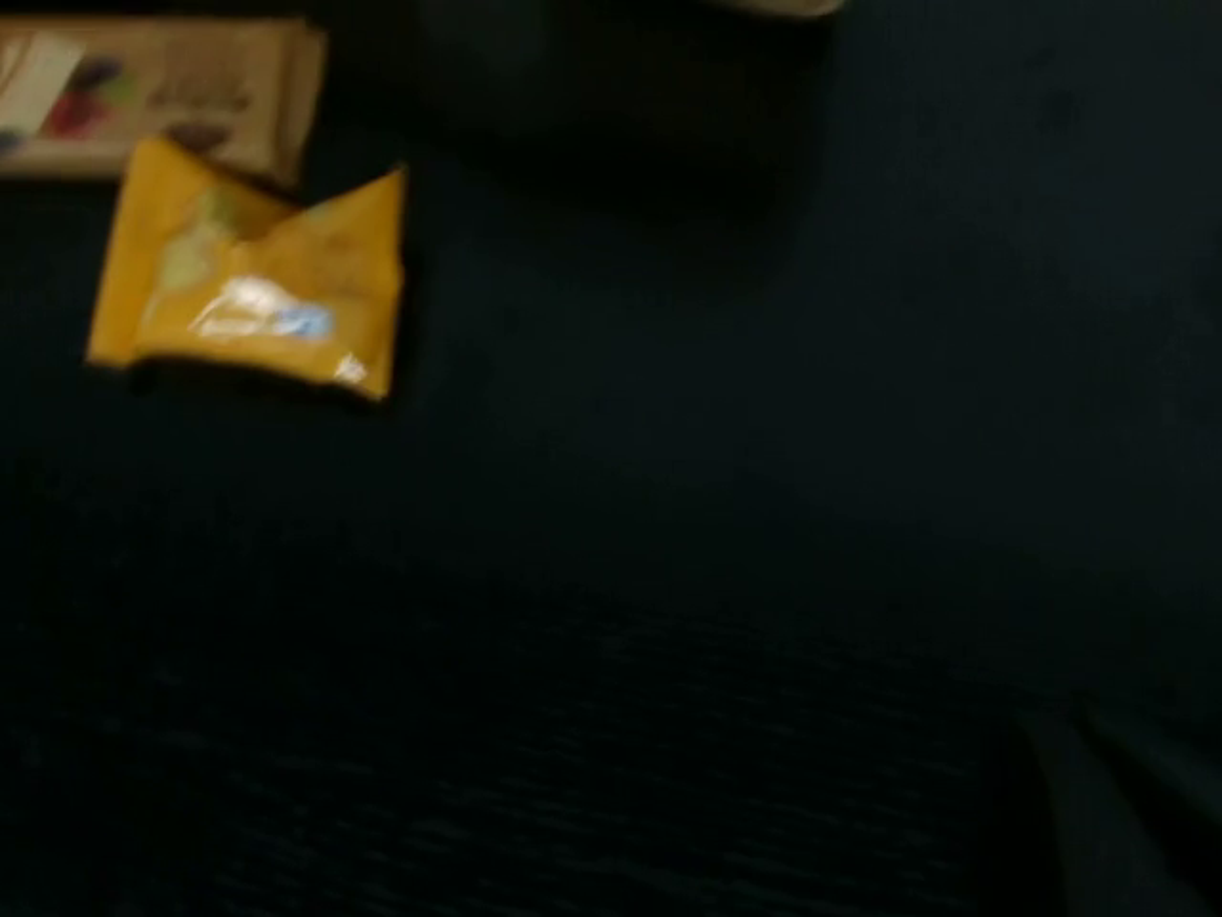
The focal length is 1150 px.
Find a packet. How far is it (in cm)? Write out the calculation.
Position in the image: (222, 276)
Edge pixels: (109, 248), (401, 284)
Size in pixels = √((401 − 109)² + (284 − 248)²) = 294 px
True size ≈ 9.1 cm
Depth = focal length × true size / size in pixels = 1150 × 9.1 / 294 = 35.6 cm
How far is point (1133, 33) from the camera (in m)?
0.431
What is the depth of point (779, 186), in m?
0.400
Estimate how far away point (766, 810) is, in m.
0.328
